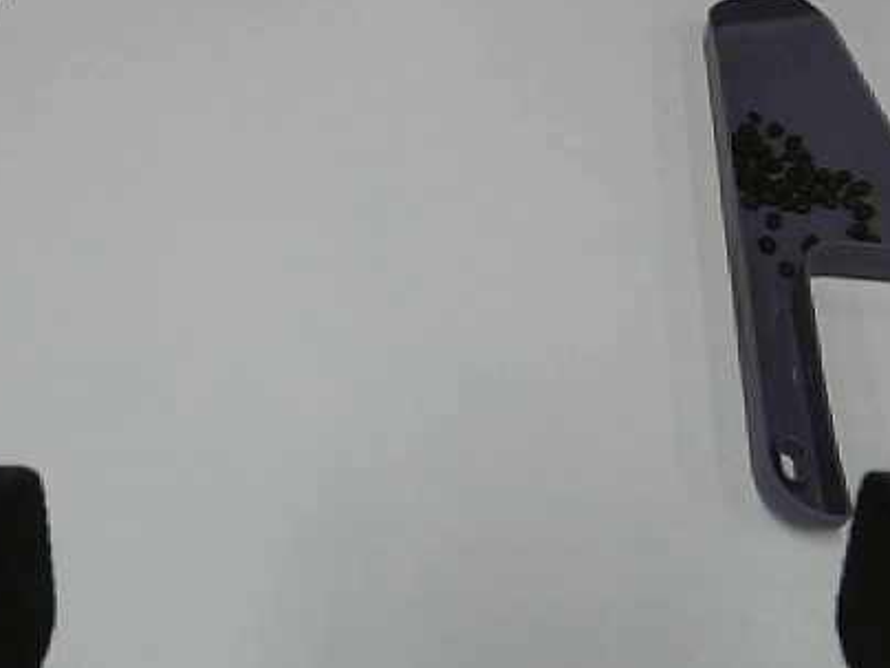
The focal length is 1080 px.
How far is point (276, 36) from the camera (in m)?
0.587
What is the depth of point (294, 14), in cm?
60.0
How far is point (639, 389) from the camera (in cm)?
44.6
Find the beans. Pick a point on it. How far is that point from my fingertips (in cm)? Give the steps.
Where the fingertips would meet: at (453, 546), depth: about 12.1 cm
Beans: at (805, 186), depth: about 51.8 cm
Ahead = object depth - fingertip depth = 51.8 - 12.1 = 39.7 cm
Right of the fingertips: about 16.7 cm
Down from the fingertips: about -6.7 cm
Total distance = sqrt(ahead^2 + right^2 + down^2) = sqrt(39.7^2 + 16.7^2 + (-6.7)^2) = 43.6 cm
